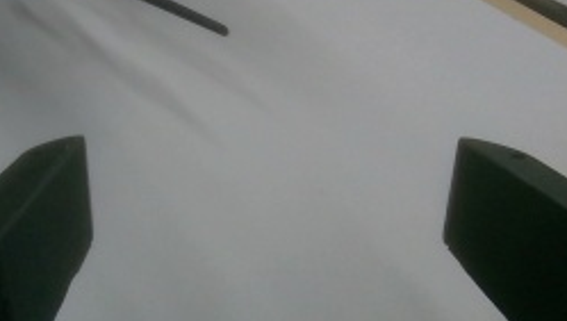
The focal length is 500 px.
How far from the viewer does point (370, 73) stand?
0.336 metres

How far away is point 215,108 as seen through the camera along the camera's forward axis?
0.900 feet

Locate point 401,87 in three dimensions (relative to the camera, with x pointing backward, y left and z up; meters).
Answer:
(-0.333, -0.076, 0.048)

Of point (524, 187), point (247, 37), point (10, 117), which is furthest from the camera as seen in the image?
point (247, 37)

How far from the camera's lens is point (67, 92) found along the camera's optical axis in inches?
10.00

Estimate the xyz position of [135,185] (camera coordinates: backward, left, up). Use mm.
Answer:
(-224, 69, -12)

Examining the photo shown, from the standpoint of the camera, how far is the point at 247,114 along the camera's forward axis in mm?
277

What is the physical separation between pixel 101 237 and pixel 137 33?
15.6cm

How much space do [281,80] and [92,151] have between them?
126 millimetres

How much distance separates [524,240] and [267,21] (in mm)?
291

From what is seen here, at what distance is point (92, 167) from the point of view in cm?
22.5

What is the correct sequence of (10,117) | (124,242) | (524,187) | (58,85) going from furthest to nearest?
1. (58,85)
2. (10,117)
3. (124,242)
4. (524,187)

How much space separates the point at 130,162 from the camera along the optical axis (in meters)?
0.232

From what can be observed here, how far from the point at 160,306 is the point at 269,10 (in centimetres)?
24.4

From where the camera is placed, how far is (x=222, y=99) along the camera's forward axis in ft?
0.921

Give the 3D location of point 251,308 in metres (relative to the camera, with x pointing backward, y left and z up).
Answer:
(-0.199, 0.013, -0.058)

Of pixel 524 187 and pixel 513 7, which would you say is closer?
pixel 524 187

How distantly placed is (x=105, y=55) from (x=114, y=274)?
14.6 cm

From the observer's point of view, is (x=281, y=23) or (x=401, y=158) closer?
(x=401, y=158)

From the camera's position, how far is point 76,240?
0.283ft

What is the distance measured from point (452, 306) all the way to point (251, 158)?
0.112 m

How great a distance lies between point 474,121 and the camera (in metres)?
0.325
